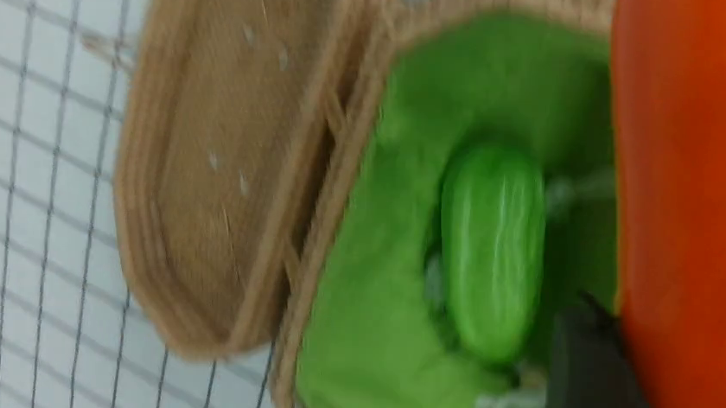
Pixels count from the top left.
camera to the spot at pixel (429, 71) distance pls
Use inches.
11.0 inches
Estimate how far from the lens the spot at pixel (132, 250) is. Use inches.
18.1 inches
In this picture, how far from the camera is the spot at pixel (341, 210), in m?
0.303 metres
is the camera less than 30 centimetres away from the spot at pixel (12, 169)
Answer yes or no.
No
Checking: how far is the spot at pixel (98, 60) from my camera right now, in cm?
52.6 centimetres
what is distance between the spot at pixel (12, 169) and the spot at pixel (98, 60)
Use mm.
126 millimetres
